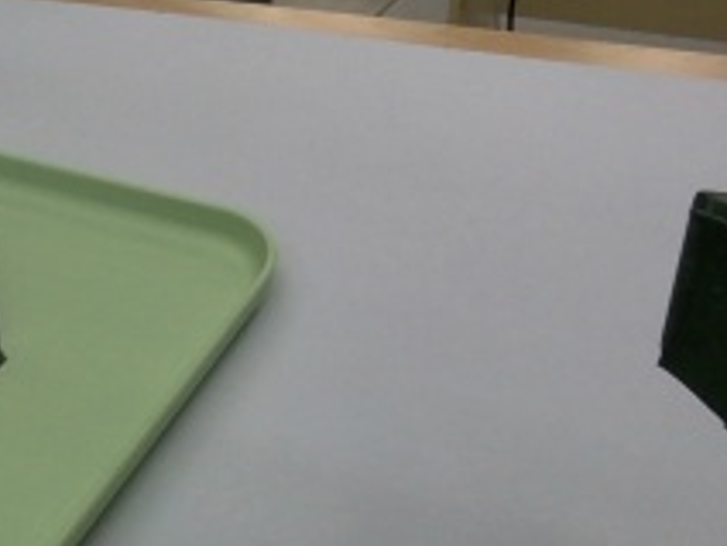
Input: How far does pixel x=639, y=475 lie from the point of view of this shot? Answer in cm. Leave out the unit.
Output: 20.4
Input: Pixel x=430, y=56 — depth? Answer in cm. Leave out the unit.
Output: 44.5
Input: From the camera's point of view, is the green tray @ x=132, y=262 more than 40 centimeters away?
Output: no
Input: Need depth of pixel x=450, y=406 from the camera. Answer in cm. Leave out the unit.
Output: 22.2
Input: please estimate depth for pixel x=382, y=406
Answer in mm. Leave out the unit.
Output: 221
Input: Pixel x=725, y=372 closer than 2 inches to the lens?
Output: no
